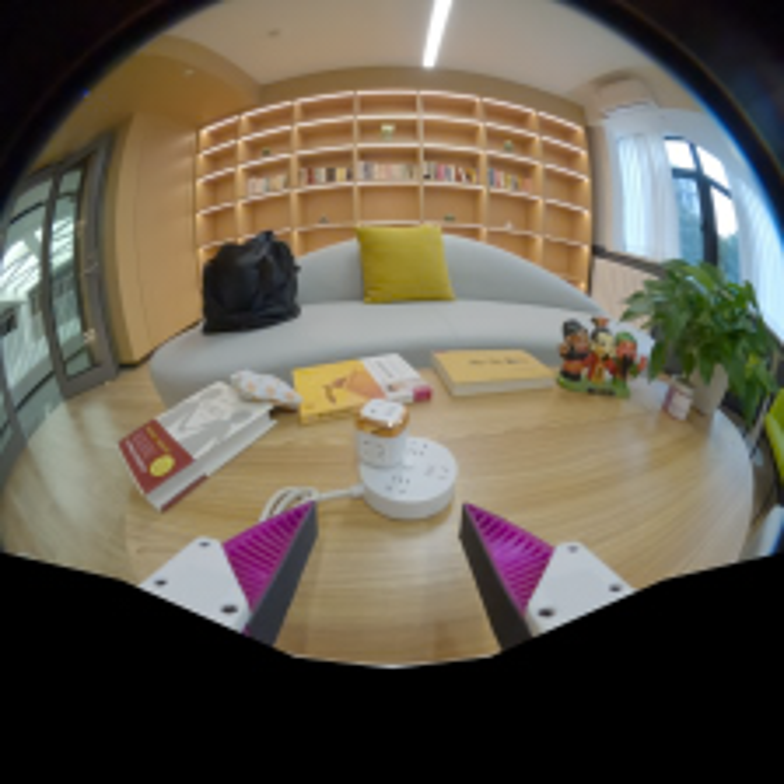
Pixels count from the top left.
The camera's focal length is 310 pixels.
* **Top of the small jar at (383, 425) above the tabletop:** 88 mm.
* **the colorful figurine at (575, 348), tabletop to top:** 114 mm.
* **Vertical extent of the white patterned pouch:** 64 mm.
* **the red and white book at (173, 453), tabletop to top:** 37 mm.
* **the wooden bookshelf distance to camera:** 2170 mm.
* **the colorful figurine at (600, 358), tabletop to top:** 124 mm.
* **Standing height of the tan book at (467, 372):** 26 mm.
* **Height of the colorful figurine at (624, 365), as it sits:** 105 mm.
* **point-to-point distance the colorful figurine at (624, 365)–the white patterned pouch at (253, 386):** 638 mm.
